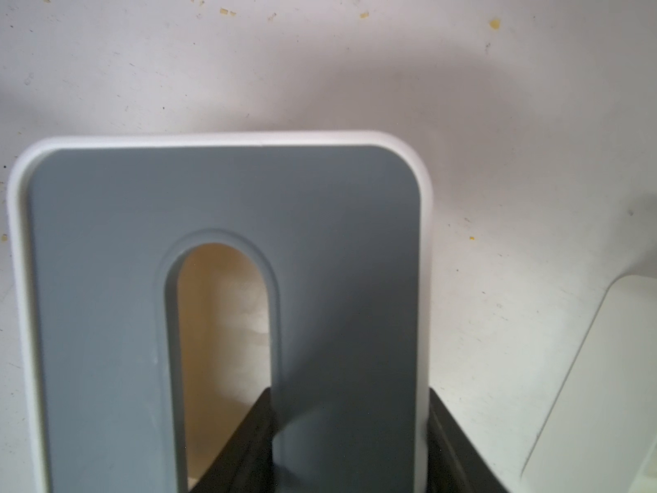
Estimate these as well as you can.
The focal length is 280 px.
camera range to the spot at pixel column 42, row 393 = 80 millimetres.
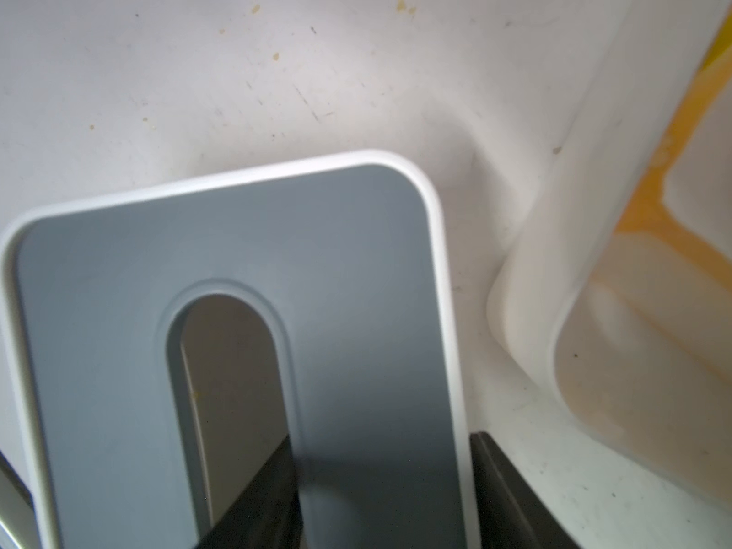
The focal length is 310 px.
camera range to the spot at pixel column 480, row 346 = 127 millimetres.
